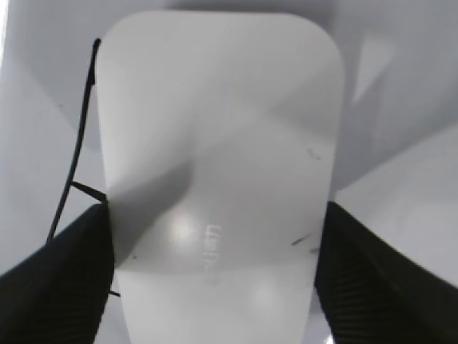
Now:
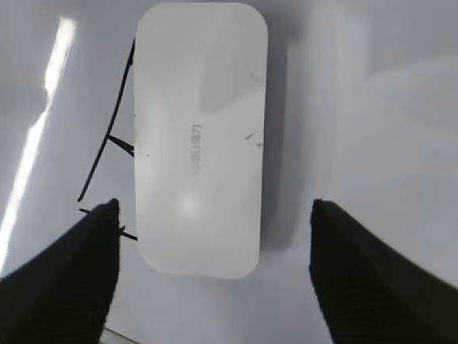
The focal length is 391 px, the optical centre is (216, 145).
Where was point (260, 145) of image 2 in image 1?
[314, 250]
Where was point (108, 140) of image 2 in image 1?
[72, 186]
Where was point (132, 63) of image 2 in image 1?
[93, 80]
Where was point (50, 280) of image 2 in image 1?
on the gripper
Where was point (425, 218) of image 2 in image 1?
out of view
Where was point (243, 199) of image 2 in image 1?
[283, 312]
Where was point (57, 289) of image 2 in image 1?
on the gripper
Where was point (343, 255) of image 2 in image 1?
on the gripper
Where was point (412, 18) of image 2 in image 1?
out of view
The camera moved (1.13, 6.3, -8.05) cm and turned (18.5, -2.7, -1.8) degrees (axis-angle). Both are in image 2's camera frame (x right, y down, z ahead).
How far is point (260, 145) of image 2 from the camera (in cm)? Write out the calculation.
In image 1: (314, 250)
Lens distortion: small
Without the rotation = (314, 250) rotated by (-18.5, 2.7, 1.8) degrees = (345, 411)
Shift in y = 411 - 145 = 266 px
Pixels from centre = 411 - 145 = 266 px
Depth = (focal length × move down - pixels from centre × move ahead) / shift = (391 × 6.3 - 266 × (-8.05)) / 266 = (2463.3 - (-2141.3)) / 266 = 4604.6 / 266 = 17.3 cm
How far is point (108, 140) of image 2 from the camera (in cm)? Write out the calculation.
In image 1: (72, 186)
Lens distortion: small
Without the rotation = (72, 186) rotated by (-18.5, 2.7, 1.8) degrees = (78, 316)
Shift in y = 316 - 140 = 176 px
Pixels from centre = 316 - 145 = 171 px
Depth = (focal length × move down - pixels from centre × move ahead) / shift = (391 × 6.3 - 171 × (-8.05)) / 176 = (2463.3 - (-1376.55)) / 176 = 3839.85 / 176 = 21.8 cm
